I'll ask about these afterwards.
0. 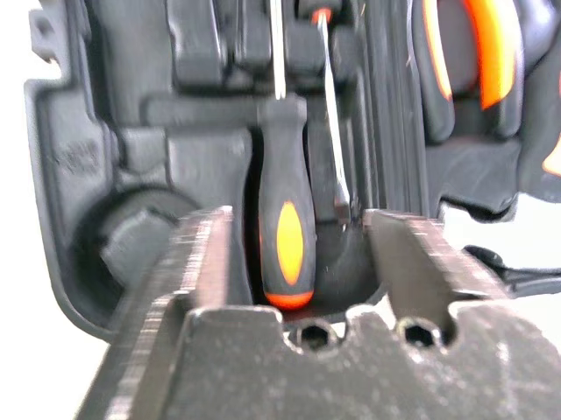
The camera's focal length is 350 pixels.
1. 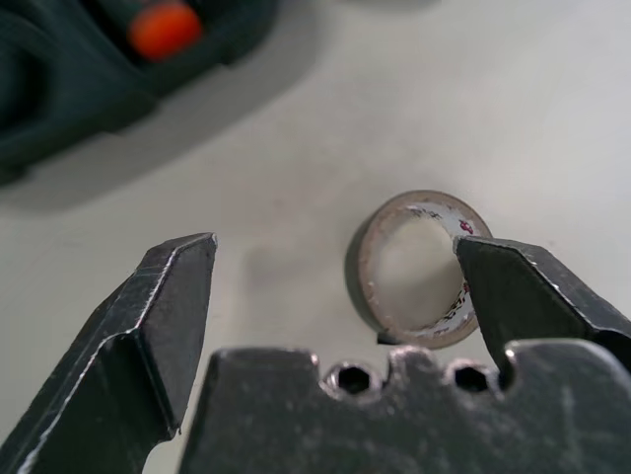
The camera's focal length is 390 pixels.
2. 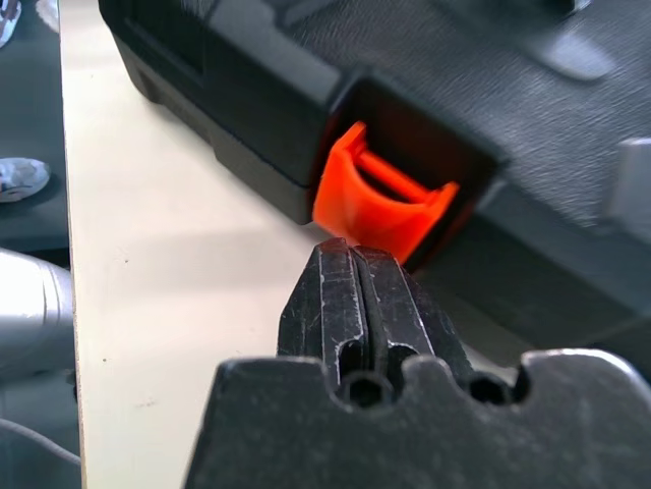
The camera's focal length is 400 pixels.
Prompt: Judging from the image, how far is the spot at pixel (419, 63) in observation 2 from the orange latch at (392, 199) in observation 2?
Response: Somewhere around 3.2 cm.

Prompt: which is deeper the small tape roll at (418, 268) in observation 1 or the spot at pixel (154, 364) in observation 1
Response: My answer is the small tape roll at (418, 268) in observation 1.

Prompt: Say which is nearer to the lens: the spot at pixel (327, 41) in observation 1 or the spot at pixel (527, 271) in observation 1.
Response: Going with the spot at pixel (527, 271) in observation 1.

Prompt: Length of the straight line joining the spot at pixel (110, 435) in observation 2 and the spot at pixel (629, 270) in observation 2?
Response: My estimate is 12.3 cm.

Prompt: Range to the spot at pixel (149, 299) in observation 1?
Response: Depth: 6.3 cm.

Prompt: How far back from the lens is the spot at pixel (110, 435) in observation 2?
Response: Roughly 10.0 cm.

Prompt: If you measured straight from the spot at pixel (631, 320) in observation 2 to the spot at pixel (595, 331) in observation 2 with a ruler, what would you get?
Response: Straight line: 0.7 cm.

